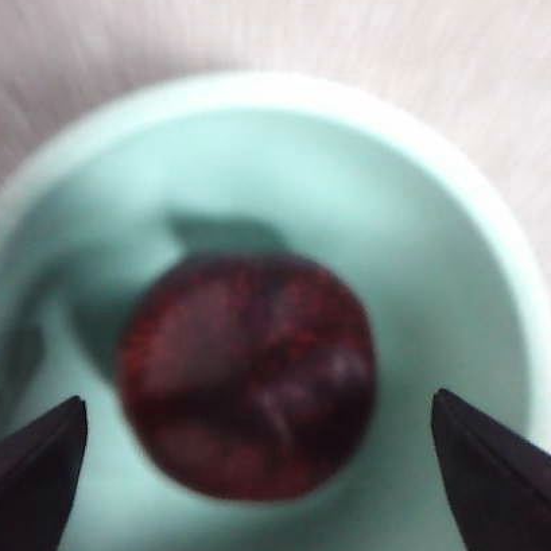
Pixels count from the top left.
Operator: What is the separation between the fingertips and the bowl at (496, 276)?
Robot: 6 cm away.
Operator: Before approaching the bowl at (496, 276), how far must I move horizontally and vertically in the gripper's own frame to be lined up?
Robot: It's 5 cm right and 2 cm up in the gripper's frame.
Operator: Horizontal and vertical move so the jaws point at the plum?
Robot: Go 0 cm left and 1 cm up.
